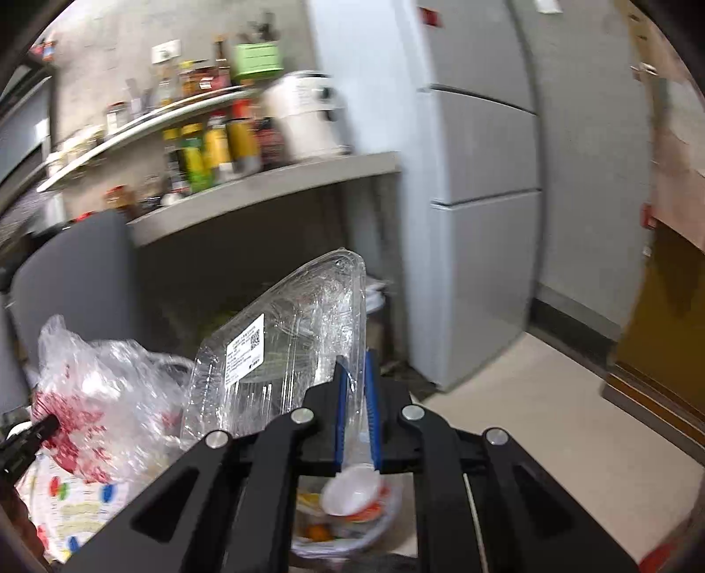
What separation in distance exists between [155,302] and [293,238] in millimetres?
570

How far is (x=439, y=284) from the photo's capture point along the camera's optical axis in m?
0.66

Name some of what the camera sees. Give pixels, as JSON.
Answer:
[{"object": "bin", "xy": [344, 529]}, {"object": "tray", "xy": [282, 352]}]

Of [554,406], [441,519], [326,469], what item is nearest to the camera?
[441,519]

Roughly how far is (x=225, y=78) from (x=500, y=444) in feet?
3.15

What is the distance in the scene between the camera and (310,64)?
2.186ft

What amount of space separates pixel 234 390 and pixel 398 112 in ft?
2.06

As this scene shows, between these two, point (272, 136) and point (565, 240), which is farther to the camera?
point (565, 240)

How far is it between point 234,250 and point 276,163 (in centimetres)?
37.8

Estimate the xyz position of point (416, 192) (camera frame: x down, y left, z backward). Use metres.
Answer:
(-0.246, -0.152, -0.596)

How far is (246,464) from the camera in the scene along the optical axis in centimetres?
6.2

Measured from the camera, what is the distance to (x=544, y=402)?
26.58 inches

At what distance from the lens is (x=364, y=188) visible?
0.77 metres

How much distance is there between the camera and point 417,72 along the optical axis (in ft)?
1.33

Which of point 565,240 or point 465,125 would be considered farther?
point 565,240

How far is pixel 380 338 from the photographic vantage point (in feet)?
2.72

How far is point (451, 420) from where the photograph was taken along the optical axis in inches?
28.44

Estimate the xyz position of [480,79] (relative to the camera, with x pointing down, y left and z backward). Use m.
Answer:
(-0.515, -0.305, -0.434)
